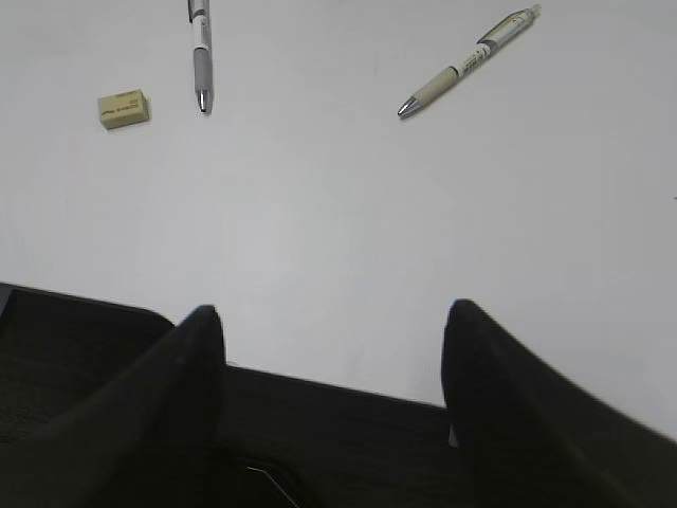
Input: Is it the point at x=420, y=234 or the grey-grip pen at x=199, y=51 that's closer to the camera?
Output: The point at x=420, y=234, I think.
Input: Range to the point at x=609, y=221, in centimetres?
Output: Somewhere near 34.0 centimetres.
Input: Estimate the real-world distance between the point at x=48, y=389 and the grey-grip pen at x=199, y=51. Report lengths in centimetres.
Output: 88.4 centimetres or so.
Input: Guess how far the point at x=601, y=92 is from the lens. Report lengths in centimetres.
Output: Around 37.8 centimetres.
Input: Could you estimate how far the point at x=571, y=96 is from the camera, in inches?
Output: 14.9 inches.
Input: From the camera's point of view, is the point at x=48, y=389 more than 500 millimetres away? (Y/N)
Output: Y
